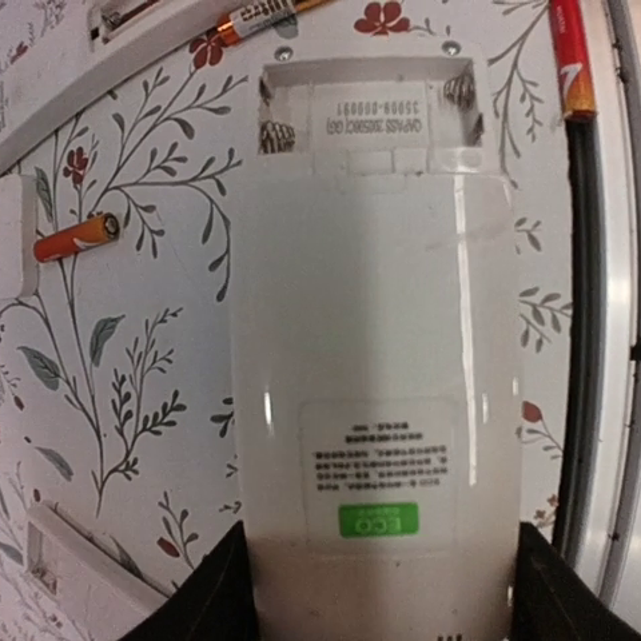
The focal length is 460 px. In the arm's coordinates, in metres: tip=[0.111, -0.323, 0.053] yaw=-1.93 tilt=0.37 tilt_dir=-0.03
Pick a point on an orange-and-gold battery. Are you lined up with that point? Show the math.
Orange-and-gold battery: at (99, 230)
Where the gripper would land: (384, 545)
Offset right in the picture ≈ -0.107 m
Offset up in the picture ≈ 0.078 m
Picture right, in the arm's axes = (cos(yaw), sin(yaw)) = (cos(-1.93), sin(-1.93)) = (-0.352, -0.936)
Picture up, in the arm's axes = (-sin(yaw), cos(yaw)) = (0.936, -0.352)
Move = offset right * picture right + offset up * picture up = -0.107 * (-0.352, -0.936) + 0.078 * (0.936, -0.352) = (0.111, 0.073) m
Goal = tip + move = (0.111, -0.323) + (0.111, 0.073) = (0.222, -0.250) m
Distance to move = sqrt(0.111^2 + 0.073^2) = 0.133 m
Lined up (within 0.02 m)? 0.133 >= 0.02, so no
